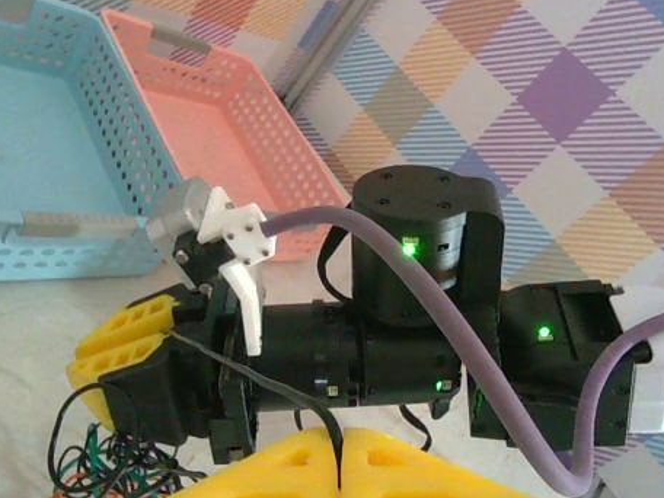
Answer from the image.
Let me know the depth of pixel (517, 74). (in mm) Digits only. 765
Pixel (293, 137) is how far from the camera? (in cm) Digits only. 69.0
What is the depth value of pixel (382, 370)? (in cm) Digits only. 28.1
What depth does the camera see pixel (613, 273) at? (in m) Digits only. 0.715
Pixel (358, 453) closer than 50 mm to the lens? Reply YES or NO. NO
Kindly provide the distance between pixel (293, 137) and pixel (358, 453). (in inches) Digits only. 24.9
